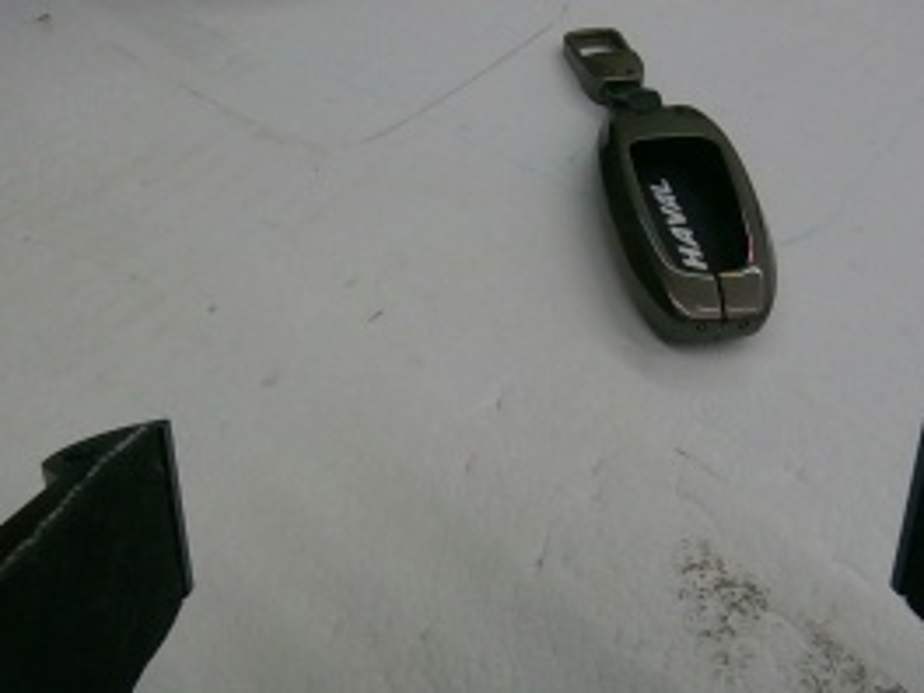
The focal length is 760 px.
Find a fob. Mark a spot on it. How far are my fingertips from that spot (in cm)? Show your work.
Where the fingertips would meet: at (518, 463), depth: about 11.2 cm
Fob: at (684, 201), depth: about 20.3 cm
Ahead = object depth - fingertip depth = 20.3 - 11.2 = 9.1 cm
Right of the fingertips: about 5.2 cm
Down from the fingertips: about -6.5 cm
Total distance = sqrt(ahead^2 + right^2 + down^2) = sqrt(9.1^2 + 5.2^2 + (-6.5)^2) = 12.3 cm
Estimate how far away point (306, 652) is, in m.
0.145
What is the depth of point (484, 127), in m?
0.249
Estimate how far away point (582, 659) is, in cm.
14.4
